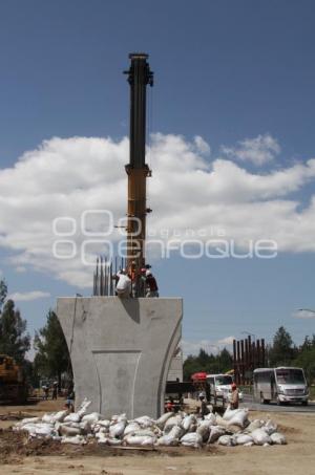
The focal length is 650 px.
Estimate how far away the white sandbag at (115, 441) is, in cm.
1524.2
